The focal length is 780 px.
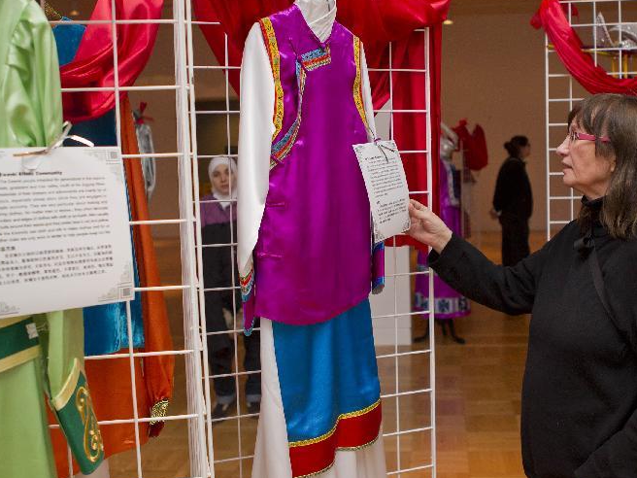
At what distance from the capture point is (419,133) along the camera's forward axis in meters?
2.49

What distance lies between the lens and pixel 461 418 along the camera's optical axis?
448 cm

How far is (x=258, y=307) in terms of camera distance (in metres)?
1.87

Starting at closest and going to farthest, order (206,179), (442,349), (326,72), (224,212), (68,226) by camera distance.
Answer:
(68,226) → (326,72) → (224,212) → (442,349) → (206,179)

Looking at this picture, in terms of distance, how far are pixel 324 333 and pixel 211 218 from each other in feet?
8.09

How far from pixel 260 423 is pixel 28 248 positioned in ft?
2.97

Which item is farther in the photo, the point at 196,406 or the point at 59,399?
the point at 196,406

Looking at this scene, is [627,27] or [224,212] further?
[224,212]

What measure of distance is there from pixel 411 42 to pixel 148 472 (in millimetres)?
2520

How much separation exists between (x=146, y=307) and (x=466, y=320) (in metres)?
5.54

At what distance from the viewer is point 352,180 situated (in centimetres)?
201

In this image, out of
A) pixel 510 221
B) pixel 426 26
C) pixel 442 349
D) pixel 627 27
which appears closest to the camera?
pixel 426 26

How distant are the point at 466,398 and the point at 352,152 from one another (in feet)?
10.5

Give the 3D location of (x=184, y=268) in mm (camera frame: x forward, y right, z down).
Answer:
(1802, -302, 67)

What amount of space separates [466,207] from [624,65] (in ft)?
13.6

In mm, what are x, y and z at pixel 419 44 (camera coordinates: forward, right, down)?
(2390, 311, -598)

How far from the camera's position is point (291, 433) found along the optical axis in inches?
75.6

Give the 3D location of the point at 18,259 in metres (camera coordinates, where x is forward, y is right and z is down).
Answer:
(1.21, -0.45, 0.03)

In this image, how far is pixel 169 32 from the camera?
11.9 metres

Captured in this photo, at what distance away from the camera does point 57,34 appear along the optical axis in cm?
217

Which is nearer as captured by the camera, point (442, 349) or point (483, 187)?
point (442, 349)

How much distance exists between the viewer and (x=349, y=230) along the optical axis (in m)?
2.01

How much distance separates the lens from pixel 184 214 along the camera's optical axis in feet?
6.38
